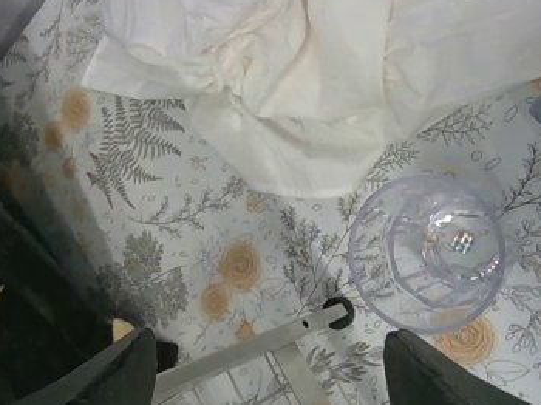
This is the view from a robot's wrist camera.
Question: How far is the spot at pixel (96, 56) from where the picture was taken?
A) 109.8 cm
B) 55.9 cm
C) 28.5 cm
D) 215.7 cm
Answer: B

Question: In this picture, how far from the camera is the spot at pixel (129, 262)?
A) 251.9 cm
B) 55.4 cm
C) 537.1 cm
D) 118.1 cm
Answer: B

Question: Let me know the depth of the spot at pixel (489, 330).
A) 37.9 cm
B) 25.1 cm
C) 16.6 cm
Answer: A

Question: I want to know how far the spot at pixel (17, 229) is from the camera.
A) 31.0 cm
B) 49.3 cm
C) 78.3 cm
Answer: B

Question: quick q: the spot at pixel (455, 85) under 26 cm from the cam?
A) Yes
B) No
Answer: B

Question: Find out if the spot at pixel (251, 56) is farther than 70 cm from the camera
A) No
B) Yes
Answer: A

